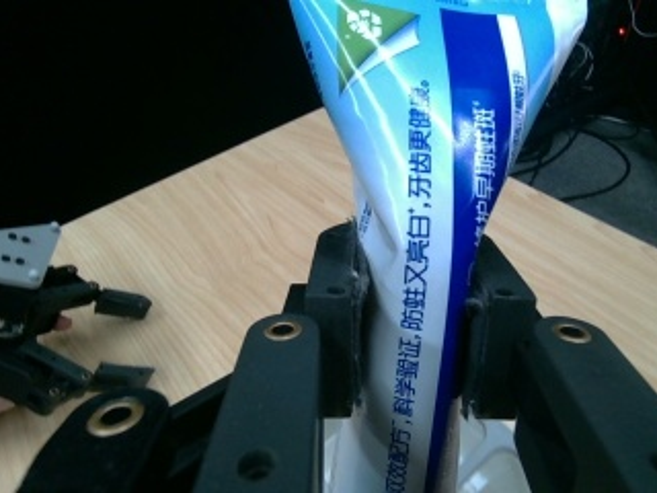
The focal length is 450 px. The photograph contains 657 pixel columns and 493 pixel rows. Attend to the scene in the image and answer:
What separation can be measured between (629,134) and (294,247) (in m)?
1.701

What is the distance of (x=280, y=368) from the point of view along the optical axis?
0.064 meters

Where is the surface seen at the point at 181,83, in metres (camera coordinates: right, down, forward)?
(-0.246, -0.276, 0.775)

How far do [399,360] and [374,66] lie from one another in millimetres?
52

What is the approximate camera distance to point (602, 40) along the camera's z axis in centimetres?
157.2

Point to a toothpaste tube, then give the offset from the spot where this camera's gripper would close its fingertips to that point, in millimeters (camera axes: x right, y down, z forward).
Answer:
[423,155], offset (-2, -22, -37)

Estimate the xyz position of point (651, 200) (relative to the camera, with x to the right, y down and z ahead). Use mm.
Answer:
(1033, -148, 1337)

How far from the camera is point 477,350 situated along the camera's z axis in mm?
77

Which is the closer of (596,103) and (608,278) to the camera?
(608,278)

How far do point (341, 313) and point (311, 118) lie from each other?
579mm

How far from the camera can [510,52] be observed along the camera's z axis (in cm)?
7.4

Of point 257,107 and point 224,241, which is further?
point 257,107

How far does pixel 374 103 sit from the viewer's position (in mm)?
76

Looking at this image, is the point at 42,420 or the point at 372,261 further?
the point at 42,420

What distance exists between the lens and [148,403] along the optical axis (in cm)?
6.2

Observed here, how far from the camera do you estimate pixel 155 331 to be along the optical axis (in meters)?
0.389

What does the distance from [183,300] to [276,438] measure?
37.9 centimetres

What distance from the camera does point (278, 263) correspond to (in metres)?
0.427
